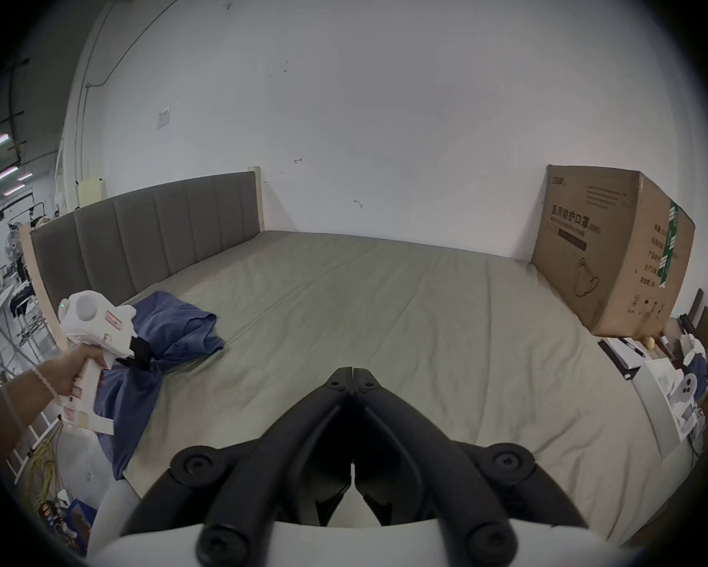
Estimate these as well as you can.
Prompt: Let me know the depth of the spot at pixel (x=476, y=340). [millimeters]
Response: 438 millimeters

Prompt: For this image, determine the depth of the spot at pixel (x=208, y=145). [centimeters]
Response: 111.1 centimeters

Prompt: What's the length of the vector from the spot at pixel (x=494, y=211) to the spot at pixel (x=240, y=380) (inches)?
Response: 45.0 inches

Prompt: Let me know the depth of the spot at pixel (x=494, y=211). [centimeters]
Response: 89.7 centimeters

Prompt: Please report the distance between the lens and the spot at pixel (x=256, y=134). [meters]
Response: 1.021 meters

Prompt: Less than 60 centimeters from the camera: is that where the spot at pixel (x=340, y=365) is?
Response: Yes

